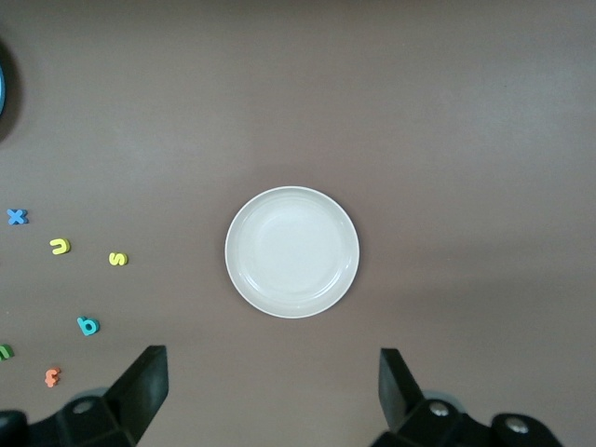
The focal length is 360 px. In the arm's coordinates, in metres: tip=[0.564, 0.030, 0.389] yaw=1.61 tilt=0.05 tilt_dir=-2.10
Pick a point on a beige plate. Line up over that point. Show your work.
Beige plate: at (291, 252)
Going straight down, the gripper lands at: (301, 241)
Error right in the image: about -0.017 m
Error up in the image: about -0.017 m
Image right, in the arm's axes = (cos(yaw), sin(yaw)) = (cos(1.61), sin(1.61)) = (-0.039, 0.999)
Image up, in the arm's axes = (-sin(yaw), cos(yaw)) = (-0.999, -0.039)
Move = error right * image right + error up * image up = -0.017 * (-0.039, 0.999) + (-0.017) * (-0.999, -0.039) = (0.018, -0.016) m
New position = tip + move = (0.564, 0.030) + (0.018, -0.016) = (0.582, 0.014) m
Distance to move = sqrt(0.018^2 + (-0.016)^2) = 0.024 m
Lined up before the move (within 0.02 m)? 0.024 >= 0.02, so no
